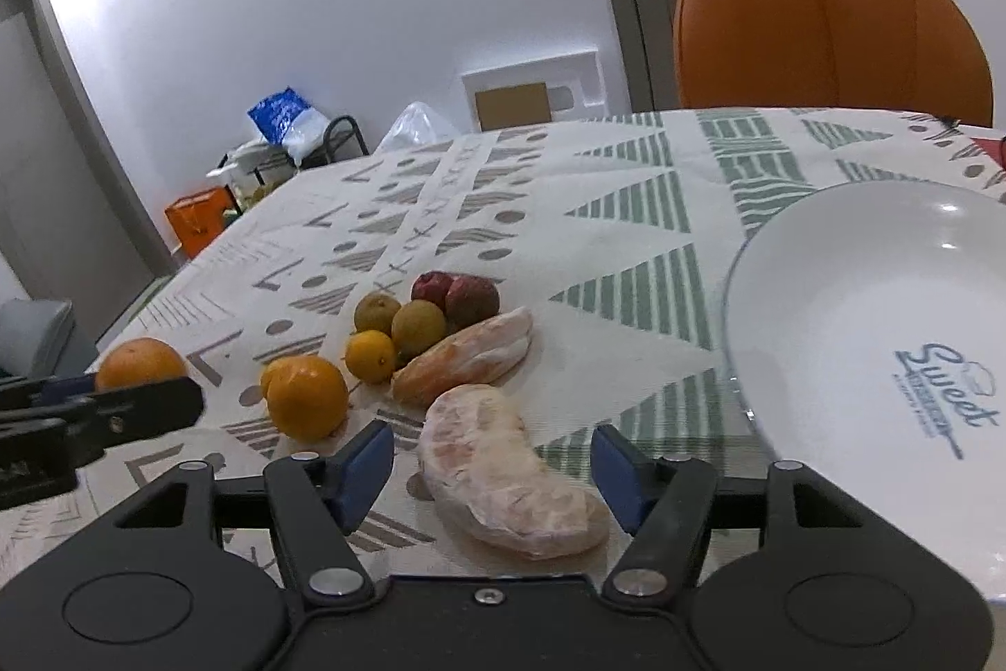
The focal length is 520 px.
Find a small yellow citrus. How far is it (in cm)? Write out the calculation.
Location: (368, 355)
Edge pixels: (370, 330), (370, 383)
Size in pixels = 383 - 330 = 53 px
Real size ≈ 2.5 cm
Distance = focal length * real size / size in pixels = 520 * 2.5 / 53 = 24.5 cm
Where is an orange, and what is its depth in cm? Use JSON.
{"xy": [307, 390], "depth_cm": 21.1}
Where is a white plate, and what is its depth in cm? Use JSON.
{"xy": [876, 306], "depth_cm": 18.1}
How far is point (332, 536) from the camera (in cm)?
6.7
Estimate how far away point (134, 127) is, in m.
2.142
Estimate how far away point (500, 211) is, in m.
0.337
